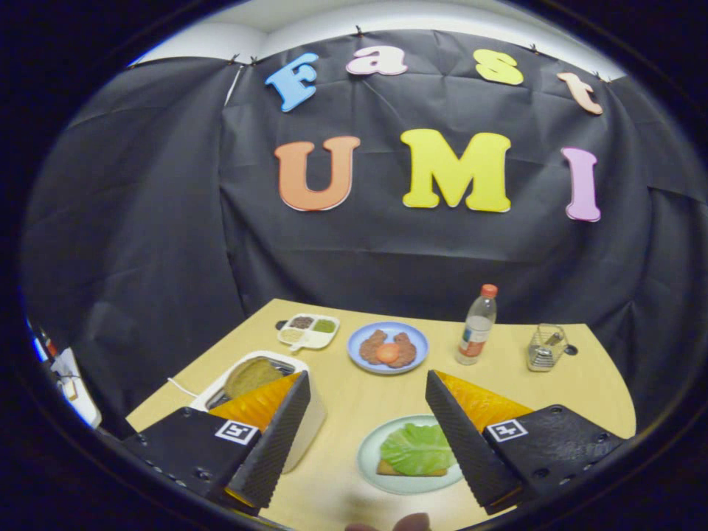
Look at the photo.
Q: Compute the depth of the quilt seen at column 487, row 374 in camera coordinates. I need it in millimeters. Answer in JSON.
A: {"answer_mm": null}
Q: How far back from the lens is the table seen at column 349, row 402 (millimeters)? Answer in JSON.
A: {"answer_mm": 405}
